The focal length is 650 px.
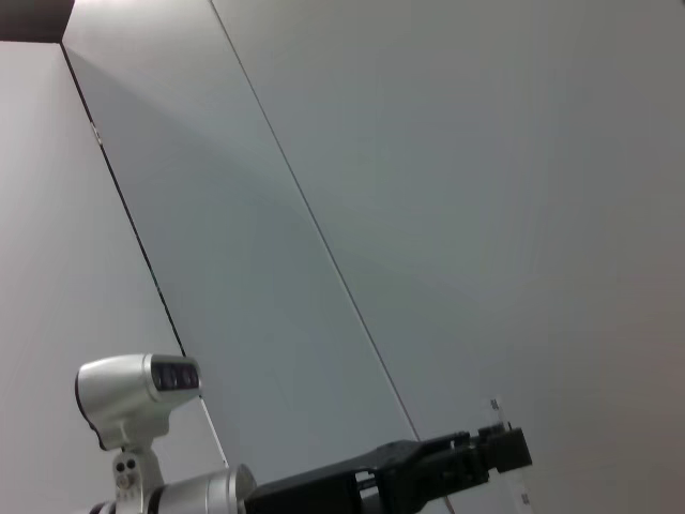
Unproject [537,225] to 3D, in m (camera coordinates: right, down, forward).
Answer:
(0.150, -0.026, 0.520)

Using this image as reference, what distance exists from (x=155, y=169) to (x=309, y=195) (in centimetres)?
35.3

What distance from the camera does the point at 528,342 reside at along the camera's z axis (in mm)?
545

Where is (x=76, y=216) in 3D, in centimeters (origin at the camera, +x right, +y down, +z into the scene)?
(-41.9, -6.3, 100.2)

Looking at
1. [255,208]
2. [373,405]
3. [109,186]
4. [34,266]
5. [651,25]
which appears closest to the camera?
[651,25]

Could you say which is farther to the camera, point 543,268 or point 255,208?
point 255,208

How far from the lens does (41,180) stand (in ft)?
3.28

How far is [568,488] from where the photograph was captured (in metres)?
0.54

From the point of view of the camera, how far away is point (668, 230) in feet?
1.48

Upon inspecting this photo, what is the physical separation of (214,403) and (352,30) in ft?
1.88

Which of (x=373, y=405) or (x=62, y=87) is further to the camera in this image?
(x=62, y=87)

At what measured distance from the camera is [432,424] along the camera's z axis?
2.092 ft

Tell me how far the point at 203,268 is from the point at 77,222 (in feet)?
0.79

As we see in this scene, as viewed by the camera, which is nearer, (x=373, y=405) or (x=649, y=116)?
(x=649, y=116)

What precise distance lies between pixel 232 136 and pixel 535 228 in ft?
1.41

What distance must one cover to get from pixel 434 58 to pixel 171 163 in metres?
0.49

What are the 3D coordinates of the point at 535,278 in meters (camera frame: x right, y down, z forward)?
(0.151, 0.017, 0.529)

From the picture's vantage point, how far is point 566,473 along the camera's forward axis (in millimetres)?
540

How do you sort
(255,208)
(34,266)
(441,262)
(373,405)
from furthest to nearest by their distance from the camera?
(34,266), (255,208), (373,405), (441,262)

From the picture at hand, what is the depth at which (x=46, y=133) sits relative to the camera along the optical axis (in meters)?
1.04

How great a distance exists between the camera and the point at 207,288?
91.1cm

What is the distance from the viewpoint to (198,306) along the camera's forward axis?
0.94 metres

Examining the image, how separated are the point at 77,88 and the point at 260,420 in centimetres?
65.8
